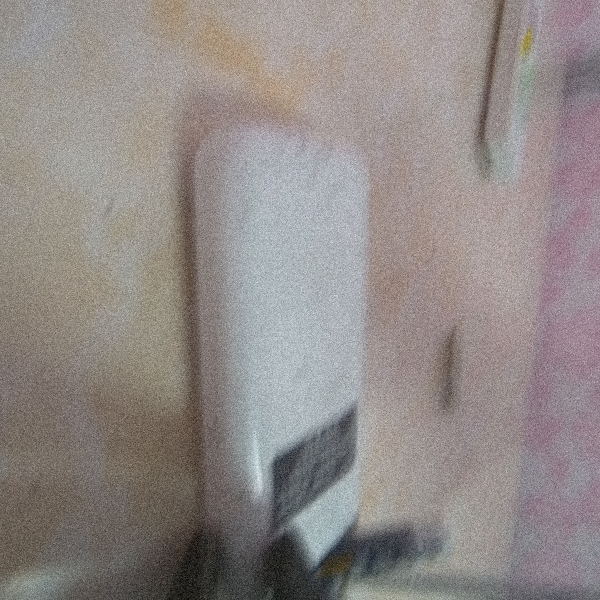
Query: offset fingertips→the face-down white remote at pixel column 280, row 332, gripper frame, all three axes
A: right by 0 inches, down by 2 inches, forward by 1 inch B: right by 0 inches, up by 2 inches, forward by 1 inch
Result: B
